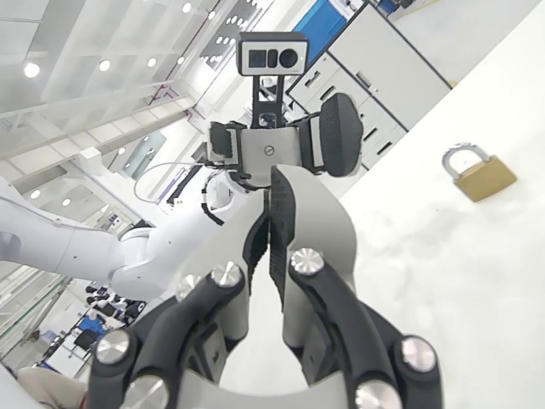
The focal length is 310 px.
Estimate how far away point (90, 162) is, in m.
5.183
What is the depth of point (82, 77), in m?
4.767
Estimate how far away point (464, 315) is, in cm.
23.9
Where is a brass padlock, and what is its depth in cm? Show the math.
Pixel: (490, 175)
Endpoints: (459, 188), (491, 155)
Size in the image = sqrt((491 - 459)**2 + (188 - 155)**2) = 46 px
Actual size ~ 4.1 cm
Depth = focal length * actual size / size in the image = 310 * 4.1 / 46 = 27.6 cm
